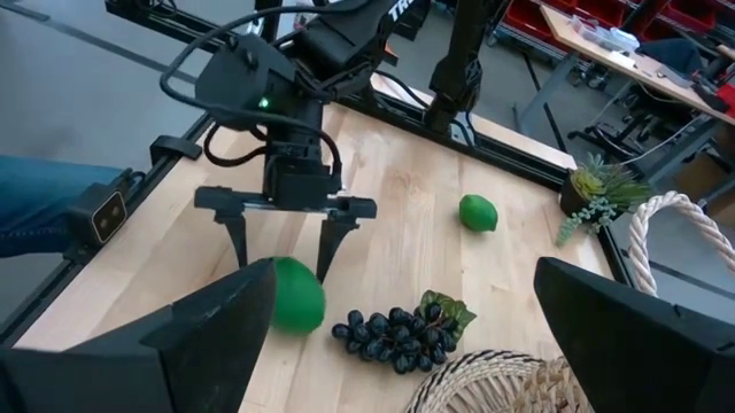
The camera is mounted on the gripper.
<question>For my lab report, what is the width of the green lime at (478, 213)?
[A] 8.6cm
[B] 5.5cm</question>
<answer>B</answer>
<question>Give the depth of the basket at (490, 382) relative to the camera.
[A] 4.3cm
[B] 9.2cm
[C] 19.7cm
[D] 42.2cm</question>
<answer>D</answer>
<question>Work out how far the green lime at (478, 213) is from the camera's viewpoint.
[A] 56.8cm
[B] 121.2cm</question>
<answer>A</answer>
